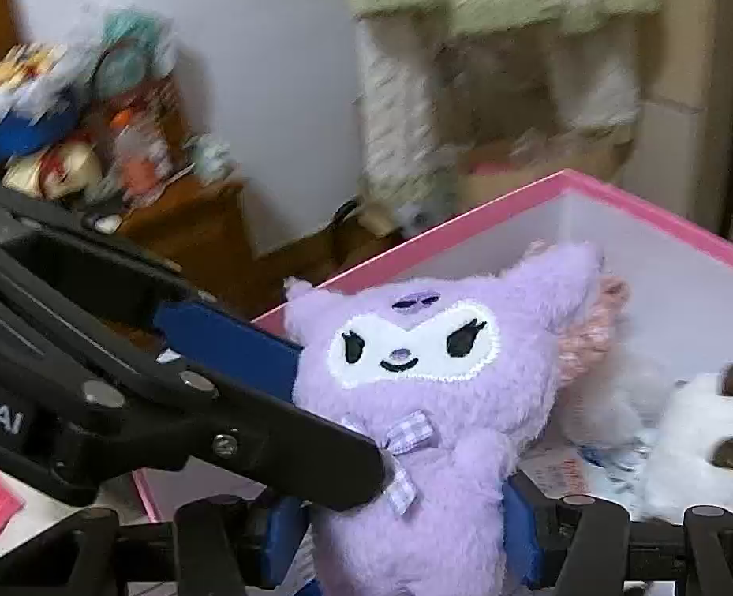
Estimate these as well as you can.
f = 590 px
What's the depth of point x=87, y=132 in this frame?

Looks like 103.4 centimeters.

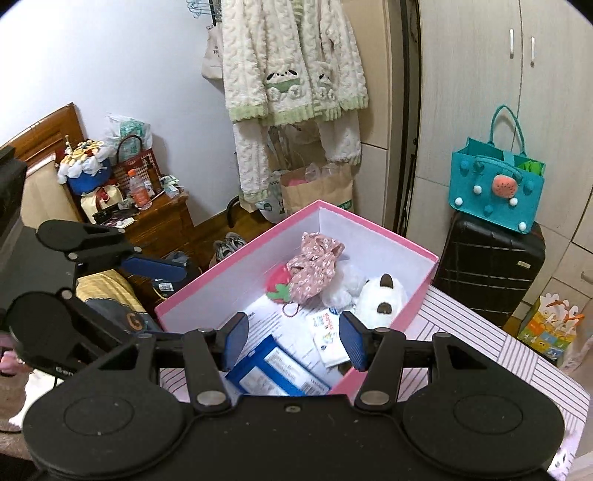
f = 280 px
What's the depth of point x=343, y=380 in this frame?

Looks like 21.2 centimeters.

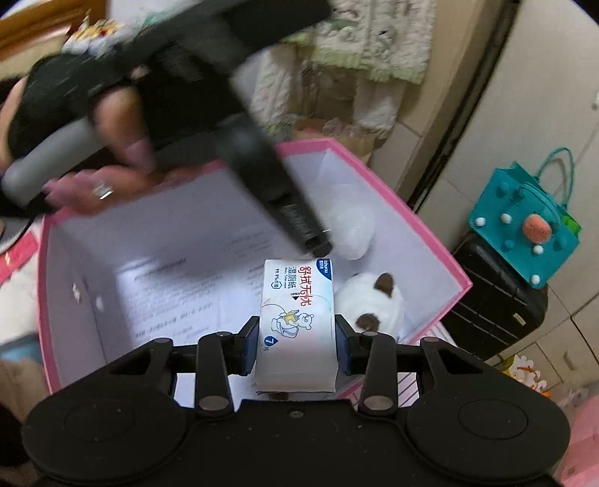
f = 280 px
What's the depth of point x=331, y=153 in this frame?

Looks like 27.6 centimeters.

